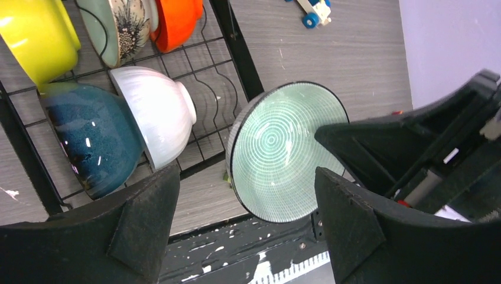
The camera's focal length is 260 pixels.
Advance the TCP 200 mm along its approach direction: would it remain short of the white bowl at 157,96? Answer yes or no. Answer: No.
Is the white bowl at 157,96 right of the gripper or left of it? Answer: Left.
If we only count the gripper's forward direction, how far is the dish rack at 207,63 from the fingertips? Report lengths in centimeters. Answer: 27.0 cm.
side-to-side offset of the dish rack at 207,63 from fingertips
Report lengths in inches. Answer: 2.5 in to the left.
